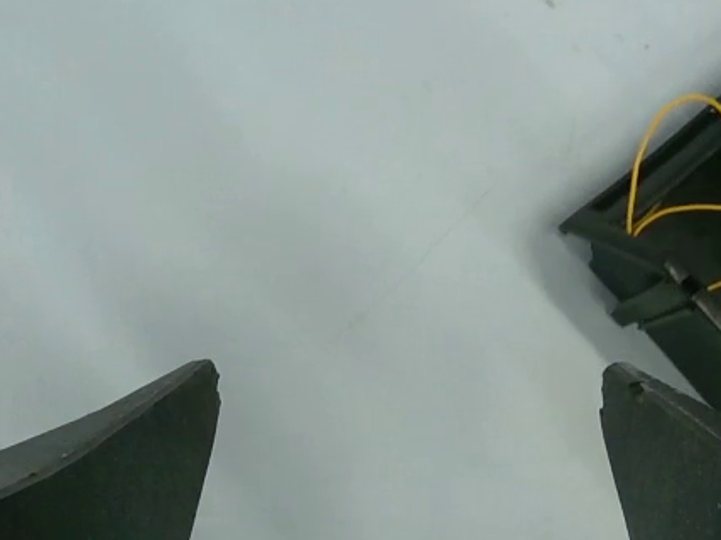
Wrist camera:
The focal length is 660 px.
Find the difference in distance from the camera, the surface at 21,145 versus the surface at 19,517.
283 millimeters
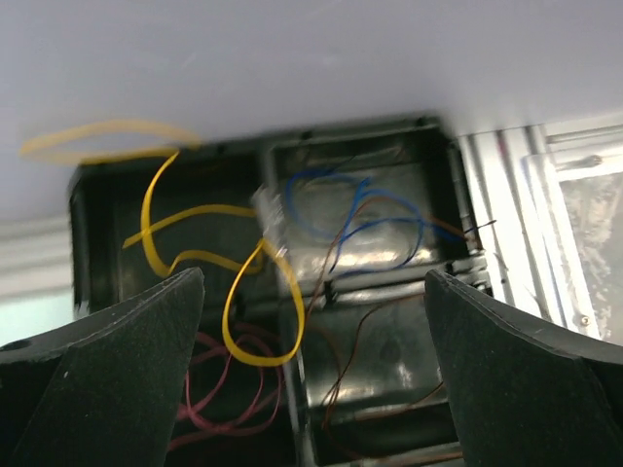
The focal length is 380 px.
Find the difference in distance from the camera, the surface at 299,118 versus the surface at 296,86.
42 millimeters
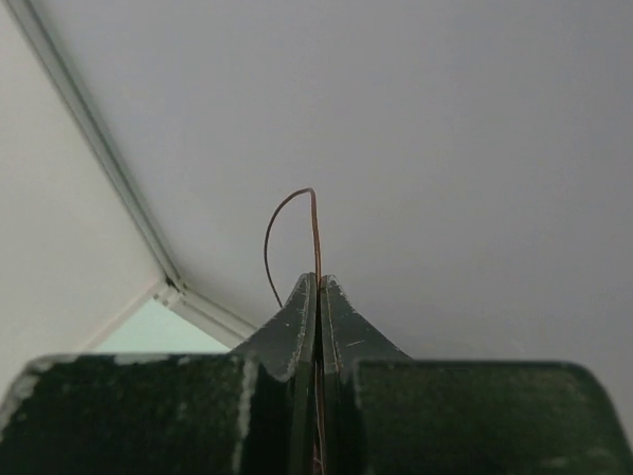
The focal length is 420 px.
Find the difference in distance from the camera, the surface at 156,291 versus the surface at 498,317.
452 millimeters
